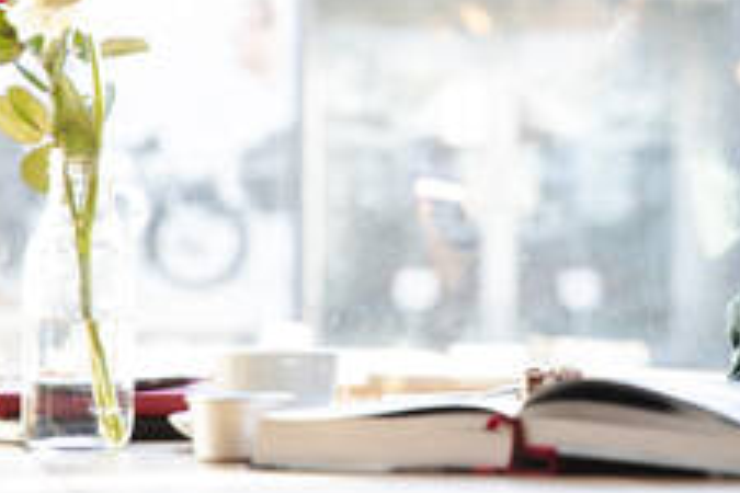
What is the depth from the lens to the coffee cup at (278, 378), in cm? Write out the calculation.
Edges: (215, 375), (338, 377)
Physical size across the view ≈ 9.9 cm
Size in pixels = √((338 - 215)² + (377 - 375)²) = 123 px
Focal length ≈ 1960 px
Depth = focal length · physical size / size in pixels = 1960 · 9.9 / 123 = 157.8 cm
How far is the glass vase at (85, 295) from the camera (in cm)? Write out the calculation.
Edges: (78, 158), (78, 446)
Physical size across the view ≈ 20.9 cm
Size in pixels = 446 - 158 = 288 px
Depth = focal length · physical size / size in pixels = 1960 · 20.9 / 288 = 142.2 cm
